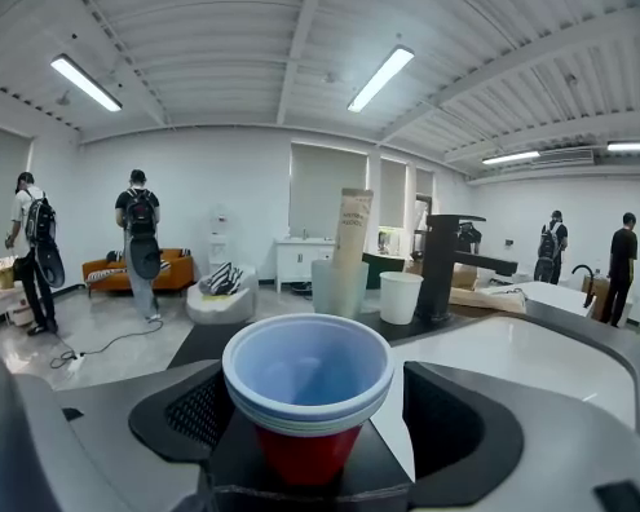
What depth does the camera see the orange sofa at (173,272) at?
It's about 2.25 m away.
how far away is pixel (387,221) from the camera in this shot
3.91 m or so.
What is the true 3D distance from the orange sofa at (173,272) to pixel (387,221)?
I'd say 3.84 m.
I want to know how far pixel (278,154) is from pixel (426,138).
Best guess: 2.78 m.
Pixel (202,168) is how far from the camera?
Pixel (202,168) sits about 2.75 m away.
